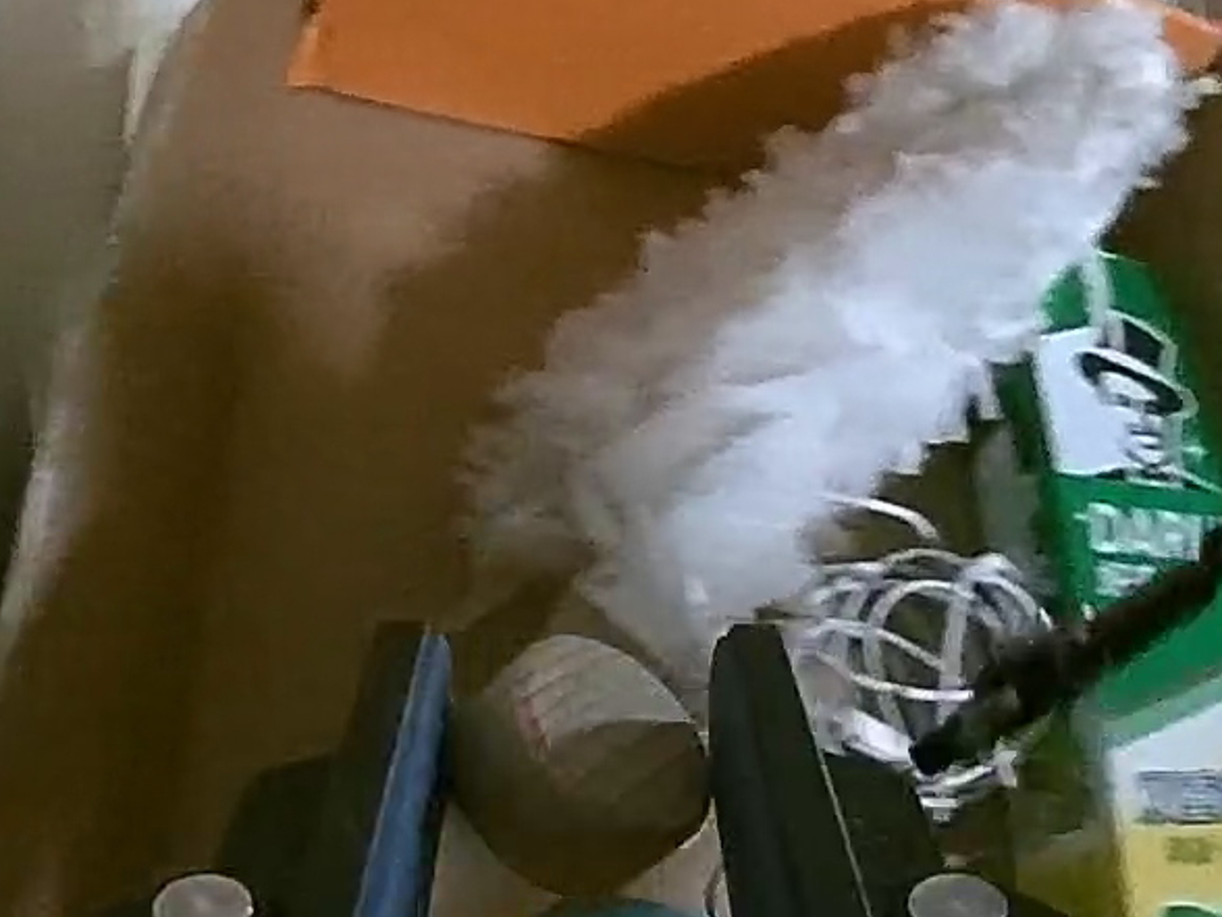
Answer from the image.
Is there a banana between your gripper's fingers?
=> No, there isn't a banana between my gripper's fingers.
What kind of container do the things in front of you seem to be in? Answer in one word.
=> Box
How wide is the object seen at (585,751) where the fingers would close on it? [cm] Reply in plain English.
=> About 2.2 cm, judging by the image.
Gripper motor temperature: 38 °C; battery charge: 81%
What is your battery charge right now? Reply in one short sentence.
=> My battery charge is 81%.
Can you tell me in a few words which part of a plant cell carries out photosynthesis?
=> The chloroplast
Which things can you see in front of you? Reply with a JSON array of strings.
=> ["white fluffy duster", "coiled white cable", "green package with a man in a hat on it", "rounded brownish object", "dark stick-like object", "orange flap"]
